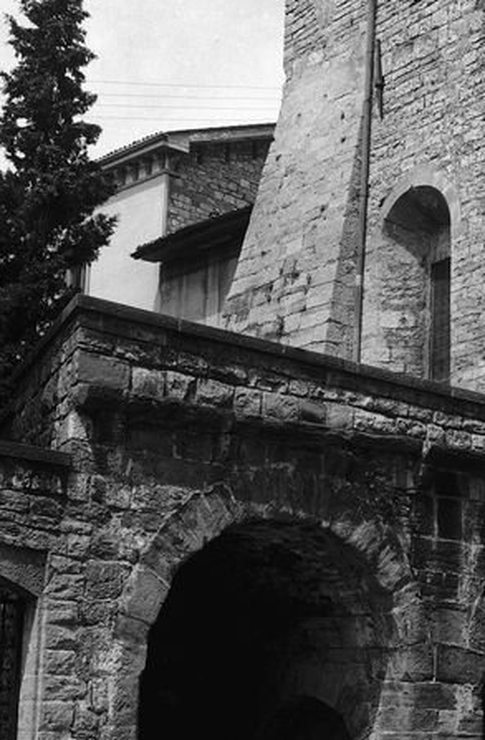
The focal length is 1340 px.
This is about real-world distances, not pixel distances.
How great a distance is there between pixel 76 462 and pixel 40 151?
15.7 meters

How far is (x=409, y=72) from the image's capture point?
19977mm

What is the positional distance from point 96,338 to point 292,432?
5.80 feet

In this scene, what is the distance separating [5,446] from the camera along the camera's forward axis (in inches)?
366

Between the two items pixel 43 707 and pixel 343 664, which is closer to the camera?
pixel 43 707

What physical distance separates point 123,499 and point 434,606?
2.99 metres

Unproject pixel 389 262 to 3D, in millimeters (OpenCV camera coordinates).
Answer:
(2147, -1555, 19658)

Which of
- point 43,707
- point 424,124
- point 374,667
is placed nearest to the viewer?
point 43,707

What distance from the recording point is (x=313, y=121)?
21.7 metres

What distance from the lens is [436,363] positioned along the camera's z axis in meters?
19.3

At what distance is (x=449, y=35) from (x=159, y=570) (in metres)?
12.0

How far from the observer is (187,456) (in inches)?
399

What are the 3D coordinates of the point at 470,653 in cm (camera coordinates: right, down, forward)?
(194, 241, 1120)

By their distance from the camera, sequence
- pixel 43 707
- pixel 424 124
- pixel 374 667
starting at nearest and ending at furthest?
1. pixel 43 707
2. pixel 374 667
3. pixel 424 124

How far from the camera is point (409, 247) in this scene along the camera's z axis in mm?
19809

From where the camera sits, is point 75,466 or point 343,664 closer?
point 75,466

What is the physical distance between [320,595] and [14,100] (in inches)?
615

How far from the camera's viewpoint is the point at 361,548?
10.9 meters

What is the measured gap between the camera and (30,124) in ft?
81.6

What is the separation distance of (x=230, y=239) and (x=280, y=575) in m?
13.8

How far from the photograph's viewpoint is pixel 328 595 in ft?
38.2

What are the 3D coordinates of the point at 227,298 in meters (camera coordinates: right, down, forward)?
(-0.23, -1.14, 22.26)

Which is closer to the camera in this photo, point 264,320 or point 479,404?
point 479,404
